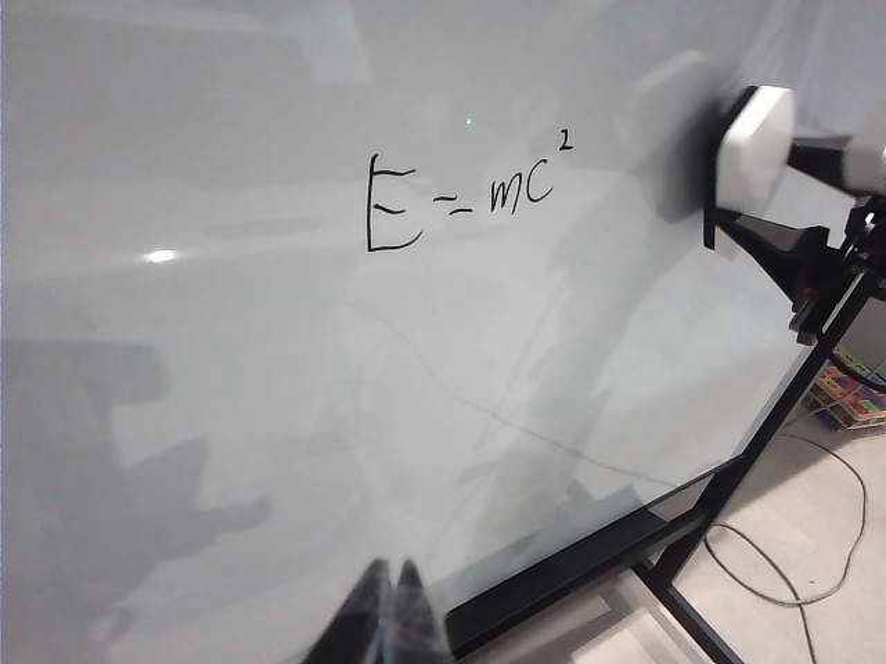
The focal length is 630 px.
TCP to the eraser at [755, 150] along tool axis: 36 centimeters
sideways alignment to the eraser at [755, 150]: 20 centimeters right
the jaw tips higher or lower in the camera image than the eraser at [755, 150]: lower
